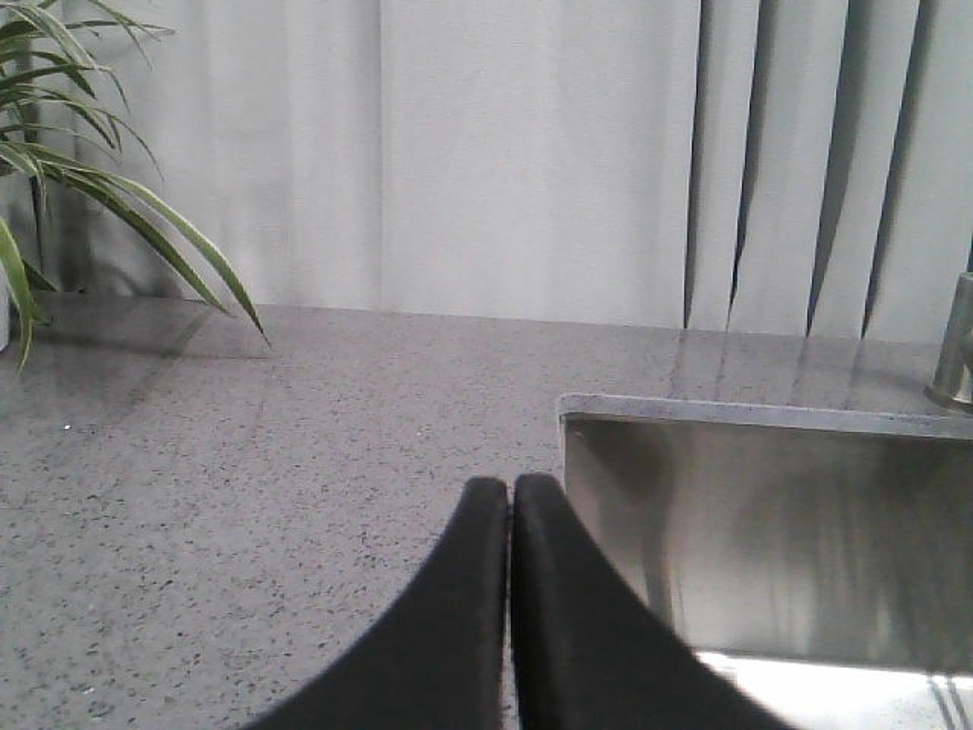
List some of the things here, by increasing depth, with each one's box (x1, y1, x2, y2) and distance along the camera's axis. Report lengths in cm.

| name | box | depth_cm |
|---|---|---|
| metal faucet | [926, 272, 973, 412] | 53.4 |
| white curtain | [102, 0, 973, 342] | 64.3 |

